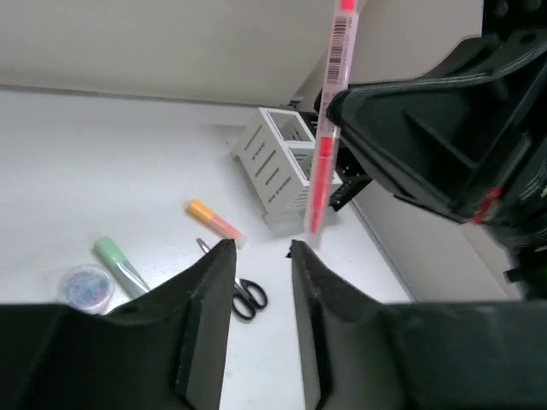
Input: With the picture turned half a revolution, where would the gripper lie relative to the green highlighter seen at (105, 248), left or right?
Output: Left
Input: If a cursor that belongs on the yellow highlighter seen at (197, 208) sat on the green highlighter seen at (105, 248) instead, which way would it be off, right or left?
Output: Left
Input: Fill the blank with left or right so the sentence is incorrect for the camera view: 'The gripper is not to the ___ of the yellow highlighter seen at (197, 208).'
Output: Right
